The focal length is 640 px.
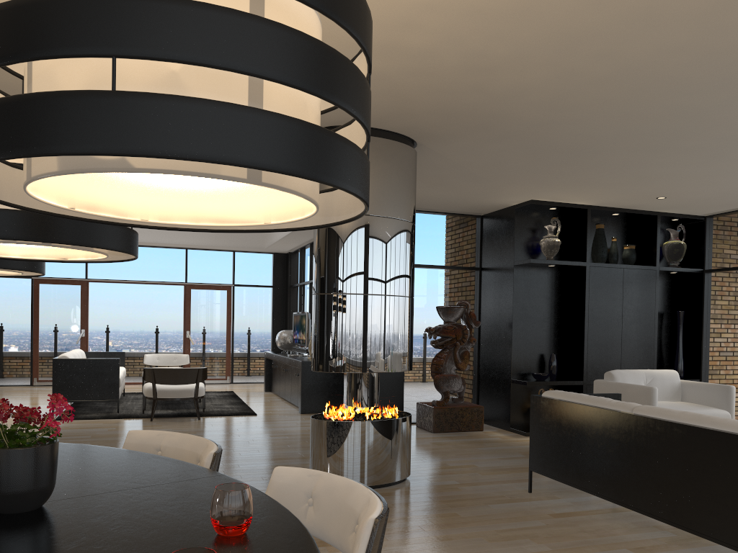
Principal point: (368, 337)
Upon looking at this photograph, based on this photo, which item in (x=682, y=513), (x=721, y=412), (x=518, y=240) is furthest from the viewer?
(x=518, y=240)

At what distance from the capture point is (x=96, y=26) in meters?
0.63

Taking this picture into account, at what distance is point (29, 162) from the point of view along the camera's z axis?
2.51ft

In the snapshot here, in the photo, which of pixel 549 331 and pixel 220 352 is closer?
pixel 549 331

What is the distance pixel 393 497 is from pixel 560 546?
52.7 inches

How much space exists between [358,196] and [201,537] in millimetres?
947

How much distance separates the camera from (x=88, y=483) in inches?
74.0

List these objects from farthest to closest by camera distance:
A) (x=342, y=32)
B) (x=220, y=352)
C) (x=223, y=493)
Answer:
1. (x=220, y=352)
2. (x=342, y=32)
3. (x=223, y=493)

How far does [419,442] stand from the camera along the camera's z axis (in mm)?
6863

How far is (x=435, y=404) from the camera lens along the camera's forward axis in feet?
24.7

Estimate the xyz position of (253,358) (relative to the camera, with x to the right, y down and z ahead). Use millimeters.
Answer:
(-2411, 434, 13260)

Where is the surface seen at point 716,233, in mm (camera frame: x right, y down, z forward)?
(4395, -1315, 8058)

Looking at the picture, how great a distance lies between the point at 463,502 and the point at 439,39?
3.01 m

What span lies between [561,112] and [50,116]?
4274 mm

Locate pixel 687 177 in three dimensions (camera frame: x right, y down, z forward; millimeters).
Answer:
(3064, -1541, 6125)

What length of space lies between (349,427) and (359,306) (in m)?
0.91

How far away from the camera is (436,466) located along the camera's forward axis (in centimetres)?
568

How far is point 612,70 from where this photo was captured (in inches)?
143

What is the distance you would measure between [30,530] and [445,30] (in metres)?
2.87

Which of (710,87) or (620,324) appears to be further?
(620,324)

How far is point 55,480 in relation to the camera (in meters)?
1.64

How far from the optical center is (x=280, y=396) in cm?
1066
